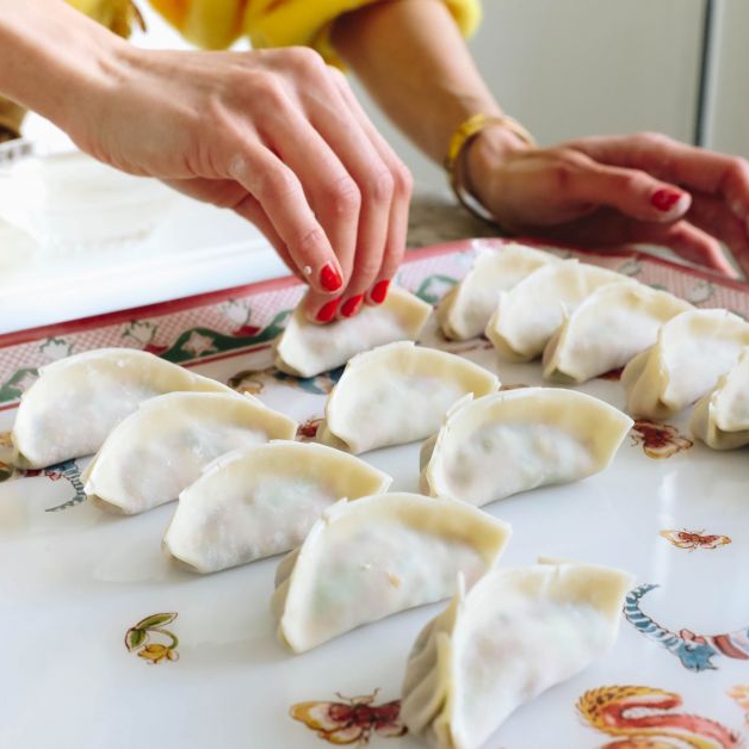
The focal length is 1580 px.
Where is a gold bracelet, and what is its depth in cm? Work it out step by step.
Pixel: (460, 158)
Opposite edges: (458, 204), (490, 115)
Apparent size = √((490 − 458)² + (204 − 115)²) = 95 px
Physical size ≈ 4.6 cm
Distance from the camera = focal length × physical size / apparent size = 1580 × 4.6 / 95 = 76.5 cm
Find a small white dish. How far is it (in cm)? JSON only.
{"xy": [68, 195], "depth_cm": 70.0}
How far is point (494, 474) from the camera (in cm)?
53.1
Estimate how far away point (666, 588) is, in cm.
48.6
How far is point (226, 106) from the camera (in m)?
0.565
